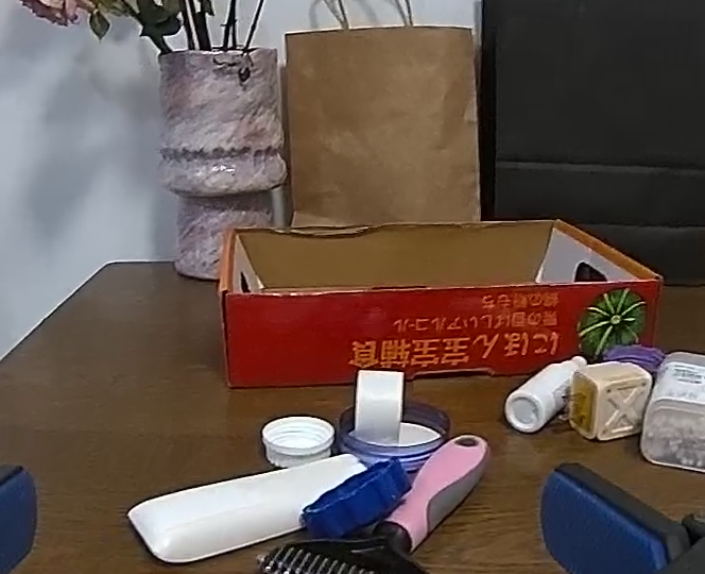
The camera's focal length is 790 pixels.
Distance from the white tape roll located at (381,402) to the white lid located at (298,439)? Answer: Just about 5 centimeters.
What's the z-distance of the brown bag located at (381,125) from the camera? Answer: Somewhere near 84 centimeters.
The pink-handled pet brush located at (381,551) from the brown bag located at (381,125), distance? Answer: I'd say 58 centimeters.
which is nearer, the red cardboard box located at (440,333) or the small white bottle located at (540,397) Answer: The small white bottle.
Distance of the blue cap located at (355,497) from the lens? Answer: About 36 centimeters from the camera.
